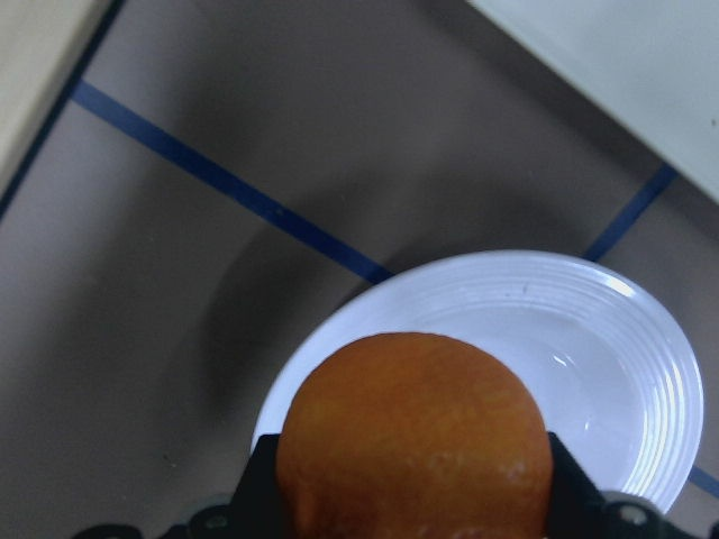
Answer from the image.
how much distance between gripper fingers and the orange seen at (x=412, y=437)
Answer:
roughly 4.2 cm
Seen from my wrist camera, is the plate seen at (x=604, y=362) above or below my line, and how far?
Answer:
0.4 cm up
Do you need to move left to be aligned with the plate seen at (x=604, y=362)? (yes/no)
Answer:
no
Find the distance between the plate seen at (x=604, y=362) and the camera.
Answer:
roughly 25.0 cm
